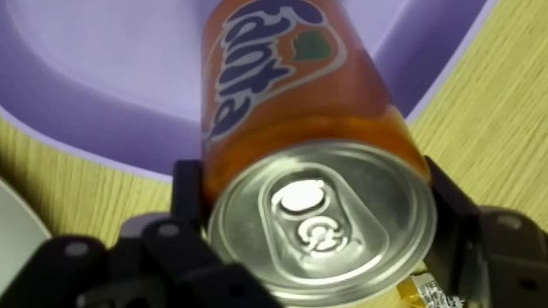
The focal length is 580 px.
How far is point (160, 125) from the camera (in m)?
0.252
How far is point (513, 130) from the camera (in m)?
0.269
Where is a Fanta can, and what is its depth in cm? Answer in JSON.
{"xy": [320, 200], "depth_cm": 13.9}
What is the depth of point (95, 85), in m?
0.246
